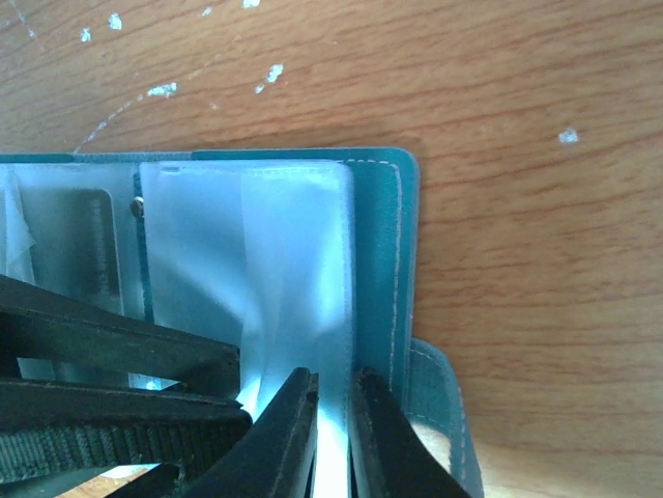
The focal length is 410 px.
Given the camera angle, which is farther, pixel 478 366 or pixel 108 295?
pixel 108 295

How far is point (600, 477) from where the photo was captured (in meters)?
0.082

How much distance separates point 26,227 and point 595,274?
16.8 cm

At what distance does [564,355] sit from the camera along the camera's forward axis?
0.265 feet

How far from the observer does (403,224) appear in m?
0.088

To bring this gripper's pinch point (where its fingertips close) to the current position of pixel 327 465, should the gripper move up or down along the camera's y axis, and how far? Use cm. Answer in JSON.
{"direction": "down", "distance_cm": 2.3}

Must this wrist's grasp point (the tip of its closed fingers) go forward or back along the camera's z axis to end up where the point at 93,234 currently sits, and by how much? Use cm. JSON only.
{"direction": "forward", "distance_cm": 2.9}

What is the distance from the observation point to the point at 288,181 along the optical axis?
93mm

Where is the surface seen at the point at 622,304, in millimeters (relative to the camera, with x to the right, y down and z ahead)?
(55, 11, 75)

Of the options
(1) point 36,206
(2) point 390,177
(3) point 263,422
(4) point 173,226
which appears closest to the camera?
(3) point 263,422

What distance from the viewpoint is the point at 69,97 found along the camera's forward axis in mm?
124

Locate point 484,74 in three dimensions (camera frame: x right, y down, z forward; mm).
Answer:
(30, -33, 78)

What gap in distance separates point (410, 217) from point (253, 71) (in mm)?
52

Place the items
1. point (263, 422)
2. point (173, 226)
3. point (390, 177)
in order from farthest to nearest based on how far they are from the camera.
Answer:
point (173, 226) → point (390, 177) → point (263, 422)

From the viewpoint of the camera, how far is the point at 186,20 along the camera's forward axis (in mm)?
102

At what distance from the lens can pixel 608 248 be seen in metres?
0.075

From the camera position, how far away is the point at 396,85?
8.5cm

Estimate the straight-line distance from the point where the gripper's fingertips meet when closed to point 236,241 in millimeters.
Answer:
43

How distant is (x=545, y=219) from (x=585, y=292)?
0.052ft

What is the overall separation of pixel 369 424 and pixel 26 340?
3.17 inches

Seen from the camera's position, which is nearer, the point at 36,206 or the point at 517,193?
the point at 517,193

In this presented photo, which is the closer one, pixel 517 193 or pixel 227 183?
pixel 517 193

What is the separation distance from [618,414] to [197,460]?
83mm

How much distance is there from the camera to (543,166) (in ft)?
0.251

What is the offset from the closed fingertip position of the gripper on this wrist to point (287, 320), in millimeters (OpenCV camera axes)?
(-12, -15, 3)

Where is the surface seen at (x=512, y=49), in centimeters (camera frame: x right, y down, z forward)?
(3.4, -3.7, 7.5)
